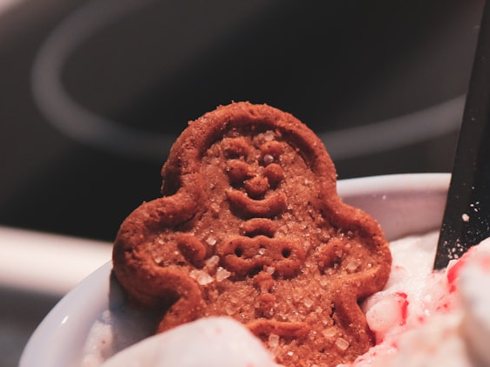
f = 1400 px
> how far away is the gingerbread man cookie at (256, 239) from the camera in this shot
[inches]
Approx. 8.0 in.
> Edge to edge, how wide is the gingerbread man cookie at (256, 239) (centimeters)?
Approx. 3.5 cm.
